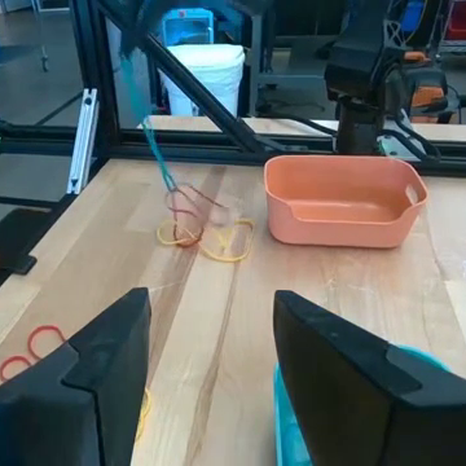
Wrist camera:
(1) To have my jaws aim straight at the teal basket at <291, 448>, which way in my camera view: up or down? Reply in plain English.
Solution: Direction: down.
(2) Tell me how much farther the gripper must advance to line up with the teal basket at <291, 448>. Reply in plain English.
Solution: Around 95 millimeters to go.
(3) which way to nudge the arm for the teal basket at <291, 448>, left or right
Reply in plain English.
Solution: My answer: right.
